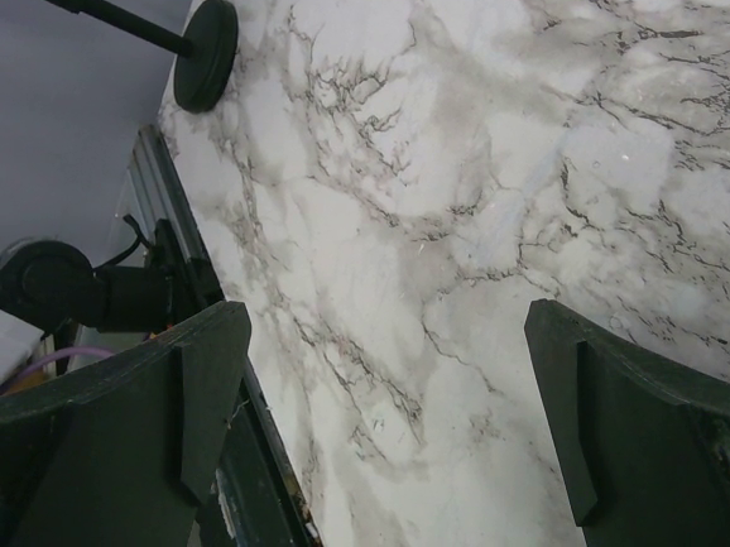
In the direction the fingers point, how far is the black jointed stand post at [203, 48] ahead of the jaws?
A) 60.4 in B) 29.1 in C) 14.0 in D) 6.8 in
C)
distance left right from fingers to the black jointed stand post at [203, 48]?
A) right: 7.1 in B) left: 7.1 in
B)
